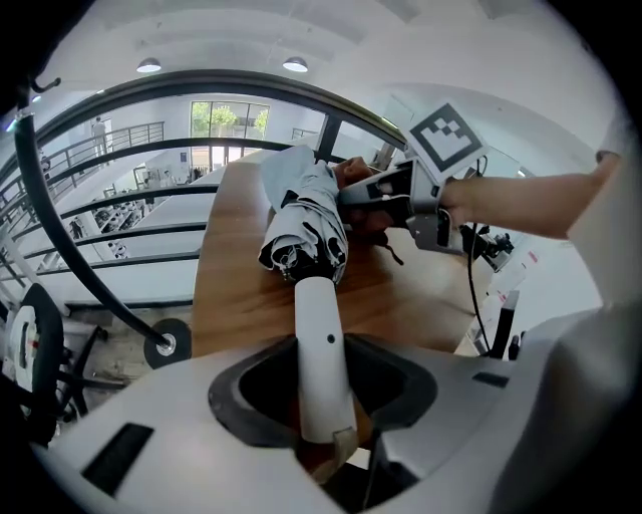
The spot at [284, 316] appears at a camera distance of 117 millimeters.
Measured in 3D, the distance from the folded grey umbrella at pixel [304, 223] to the spot at [327, 313] is 72 millimeters.
The picture puts the folded grey umbrella at pixel [304, 223] at a depth of 120 millimeters.
The estimated depth of the spot at [327, 313] from the camera is 101 millimeters.
Comparing the spot at [224, 238] with the spot at [200, 271], the object at greater depth is the spot at [224, 238].
